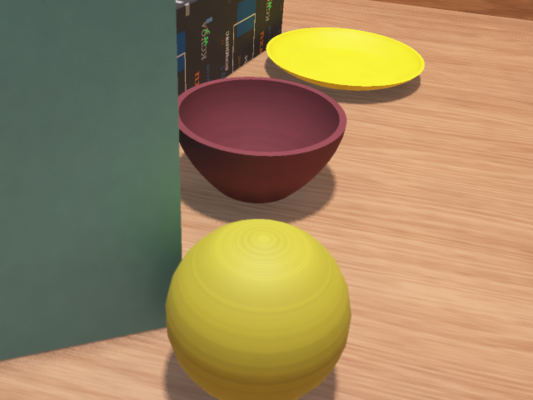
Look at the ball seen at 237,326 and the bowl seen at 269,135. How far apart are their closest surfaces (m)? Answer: 0.060
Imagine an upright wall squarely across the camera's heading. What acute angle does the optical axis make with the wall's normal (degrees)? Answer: 34
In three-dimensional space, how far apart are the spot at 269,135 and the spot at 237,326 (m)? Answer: 0.202
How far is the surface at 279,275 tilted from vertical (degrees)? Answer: 67
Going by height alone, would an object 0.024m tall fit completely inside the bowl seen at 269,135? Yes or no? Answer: yes
